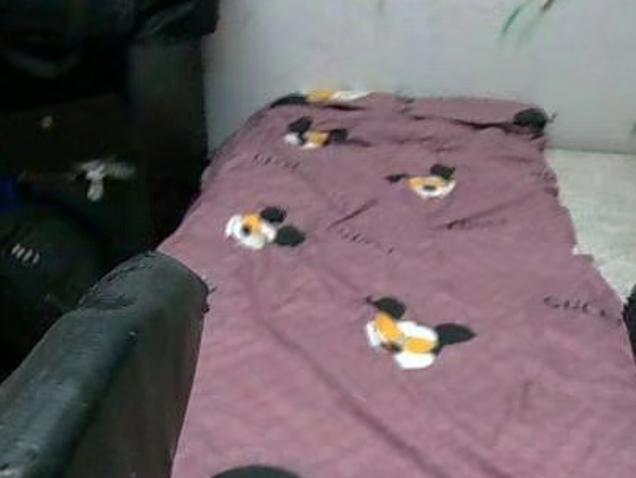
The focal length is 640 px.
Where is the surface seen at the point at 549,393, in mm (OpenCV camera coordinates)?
(236, 157, 637)

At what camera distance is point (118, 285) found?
0.081 m

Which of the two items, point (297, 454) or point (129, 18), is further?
point (129, 18)

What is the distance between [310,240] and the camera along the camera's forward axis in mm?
937

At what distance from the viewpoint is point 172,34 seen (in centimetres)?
109.5

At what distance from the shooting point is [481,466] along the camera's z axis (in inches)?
21.68

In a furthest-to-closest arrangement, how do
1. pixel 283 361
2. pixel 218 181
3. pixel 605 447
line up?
pixel 218 181
pixel 283 361
pixel 605 447

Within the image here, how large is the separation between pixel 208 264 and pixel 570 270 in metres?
0.490

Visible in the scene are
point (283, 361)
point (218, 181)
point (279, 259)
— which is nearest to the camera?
point (283, 361)

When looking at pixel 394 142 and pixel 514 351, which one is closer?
pixel 514 351

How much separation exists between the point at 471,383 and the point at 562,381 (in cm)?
9.5

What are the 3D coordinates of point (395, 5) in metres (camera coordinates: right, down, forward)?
(0.163, -0.483, 1.349)

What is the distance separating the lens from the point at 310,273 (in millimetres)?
849

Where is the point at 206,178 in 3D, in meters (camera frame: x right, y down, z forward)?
(-0.208, -0.113, 1.245)

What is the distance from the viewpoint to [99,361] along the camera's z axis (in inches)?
2.66

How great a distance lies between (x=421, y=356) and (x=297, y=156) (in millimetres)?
595

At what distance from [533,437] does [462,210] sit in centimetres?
49.7

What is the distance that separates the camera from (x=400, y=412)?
0.616 m

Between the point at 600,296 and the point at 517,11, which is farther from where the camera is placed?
the point at 517,11

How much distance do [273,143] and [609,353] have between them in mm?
756

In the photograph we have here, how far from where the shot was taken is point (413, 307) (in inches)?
30.89

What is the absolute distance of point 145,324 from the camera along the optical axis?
75 mm

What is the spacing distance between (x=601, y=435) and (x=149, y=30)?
0.881 metres
